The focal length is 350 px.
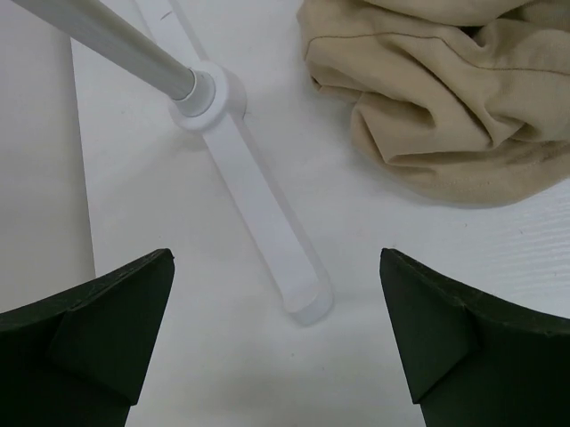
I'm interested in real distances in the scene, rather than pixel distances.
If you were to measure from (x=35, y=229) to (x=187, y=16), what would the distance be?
0.231m

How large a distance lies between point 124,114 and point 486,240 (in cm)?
32.0

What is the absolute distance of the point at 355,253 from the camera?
235mm

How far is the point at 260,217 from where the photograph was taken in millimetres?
246

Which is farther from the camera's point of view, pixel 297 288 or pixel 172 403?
pixel 172 403

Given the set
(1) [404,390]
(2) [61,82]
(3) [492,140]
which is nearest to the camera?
(3) [492,140]

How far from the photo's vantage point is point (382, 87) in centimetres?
19.5

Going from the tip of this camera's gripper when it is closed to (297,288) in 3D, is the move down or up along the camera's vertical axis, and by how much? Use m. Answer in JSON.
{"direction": "down", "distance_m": 0.030}

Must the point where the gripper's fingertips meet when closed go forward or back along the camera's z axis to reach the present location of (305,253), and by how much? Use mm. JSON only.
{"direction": "forward", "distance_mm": 83}

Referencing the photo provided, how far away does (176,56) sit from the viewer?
28.8 cm

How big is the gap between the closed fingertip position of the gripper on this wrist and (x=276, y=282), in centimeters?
9.1

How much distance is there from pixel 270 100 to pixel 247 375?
0.211 meters

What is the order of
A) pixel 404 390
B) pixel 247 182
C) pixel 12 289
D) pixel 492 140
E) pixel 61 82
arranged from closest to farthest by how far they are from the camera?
pixel 492 140 < pixel 404 390 < pixel 247 182 < pixel 12 289 < pixel 61 82

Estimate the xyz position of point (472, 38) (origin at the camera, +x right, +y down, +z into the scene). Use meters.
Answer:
(0.101, -0.099, 0.189)

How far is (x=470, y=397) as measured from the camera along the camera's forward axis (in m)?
0.077

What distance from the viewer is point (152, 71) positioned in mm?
216

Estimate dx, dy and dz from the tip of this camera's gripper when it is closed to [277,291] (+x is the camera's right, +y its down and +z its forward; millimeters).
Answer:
(-2, 37, 106)

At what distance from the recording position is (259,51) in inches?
10.77

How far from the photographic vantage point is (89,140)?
34.7cm

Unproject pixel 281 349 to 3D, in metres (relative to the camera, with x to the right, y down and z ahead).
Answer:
(-0.004, 0.095, 0.252)

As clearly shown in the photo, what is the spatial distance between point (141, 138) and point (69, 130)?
3.81 inches

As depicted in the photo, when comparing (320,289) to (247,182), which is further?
(247,182)

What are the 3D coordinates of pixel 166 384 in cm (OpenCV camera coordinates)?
(-10.3, 14.1, 29.3)

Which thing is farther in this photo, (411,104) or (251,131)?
(251,131)

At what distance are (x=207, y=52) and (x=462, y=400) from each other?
0.302 m

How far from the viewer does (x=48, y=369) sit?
74 millimetres

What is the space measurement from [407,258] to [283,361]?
0.526 feet
